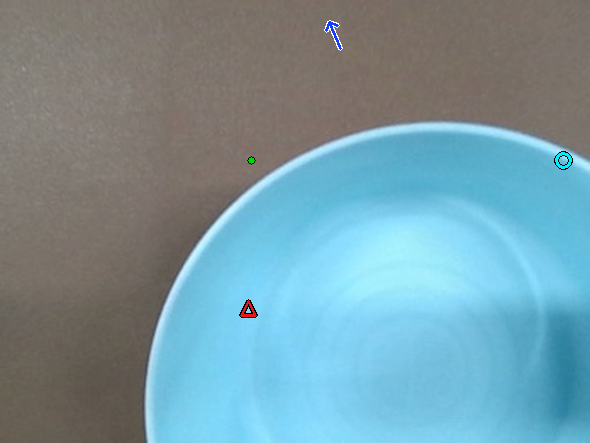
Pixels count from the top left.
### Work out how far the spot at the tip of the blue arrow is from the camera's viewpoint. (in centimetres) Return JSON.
{"estimate_cm": 18.0}

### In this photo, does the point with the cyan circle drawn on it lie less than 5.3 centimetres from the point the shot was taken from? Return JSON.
{"estimate": false}

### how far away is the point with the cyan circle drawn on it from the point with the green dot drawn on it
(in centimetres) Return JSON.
{"estimate_cm": 8.4}

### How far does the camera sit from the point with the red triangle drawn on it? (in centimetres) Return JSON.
{"estimate_cm": 16.9}

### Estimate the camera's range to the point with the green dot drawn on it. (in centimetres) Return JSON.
{"estimate_cm": 18.2}

